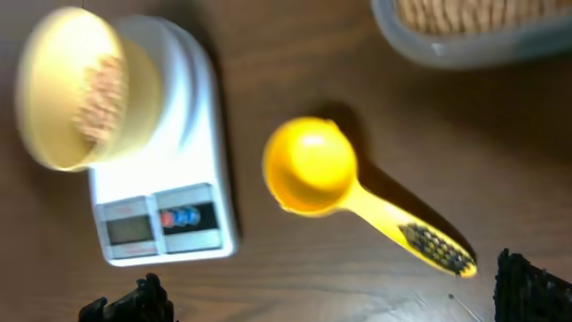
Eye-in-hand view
Q1. What's the spacing between the jaw tips and the bowl at (75,91) (cm)? No need to be exact.
A1. 30 cm

